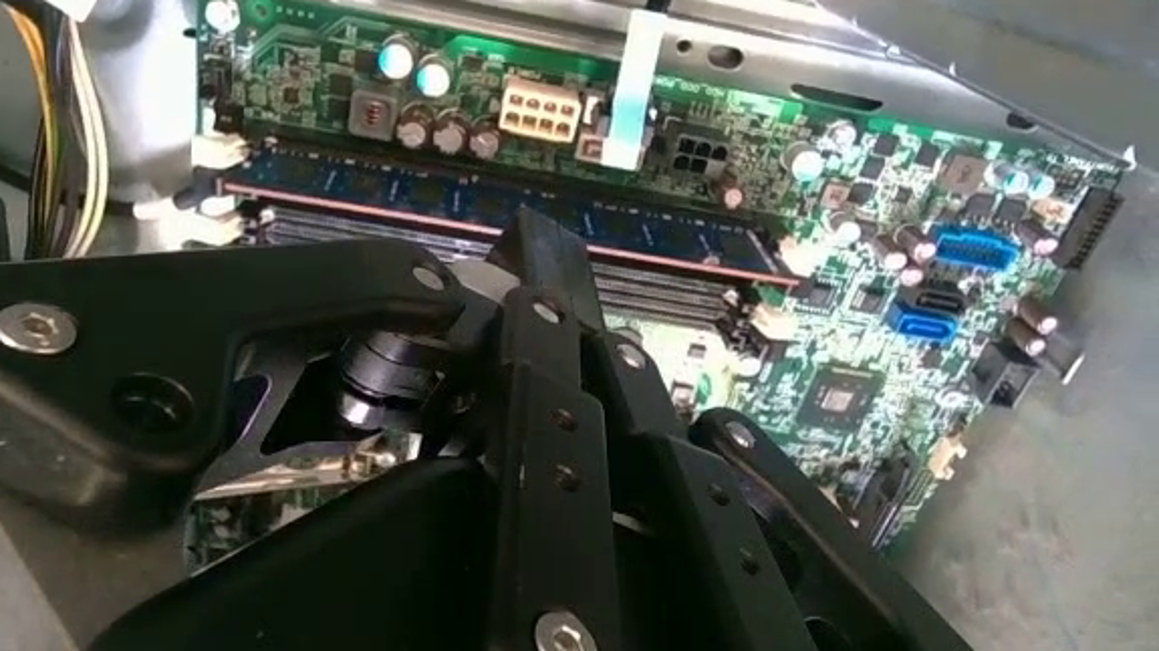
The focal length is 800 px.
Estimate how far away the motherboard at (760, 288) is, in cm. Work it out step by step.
Physical size ≈ 22.9 cm
Opposite edges: (251, 151), (1072, 372)
Apparent size = sqrt((1072 - 251)^2 + (372 - 151)^2) = 850 px
Depth = focal length * physical size / apparent size = 800 * 22.9 / 850 = 21.6 cm
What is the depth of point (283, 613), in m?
0.063
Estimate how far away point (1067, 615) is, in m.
0.211
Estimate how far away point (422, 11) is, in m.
0.195
